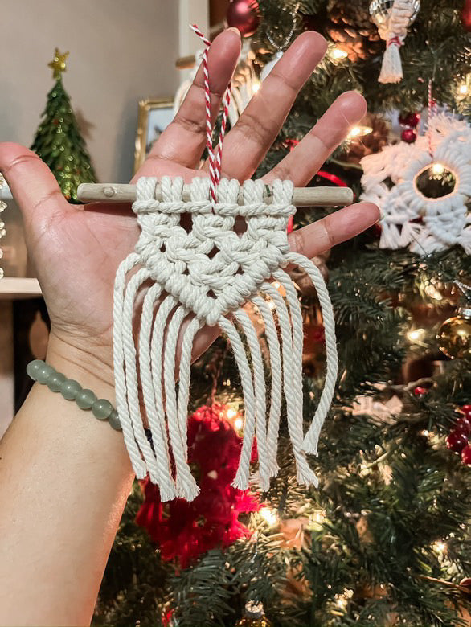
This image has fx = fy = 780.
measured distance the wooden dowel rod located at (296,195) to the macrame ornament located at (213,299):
6.1 cm
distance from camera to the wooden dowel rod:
35.6 cm
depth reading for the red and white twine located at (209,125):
36.7 cm
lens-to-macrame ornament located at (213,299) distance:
35.1 cm
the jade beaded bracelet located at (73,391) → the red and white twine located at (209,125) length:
14.0 cm
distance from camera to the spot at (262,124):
38.8 cm
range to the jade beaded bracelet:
36.3 cm
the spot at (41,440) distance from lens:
35.9 cm
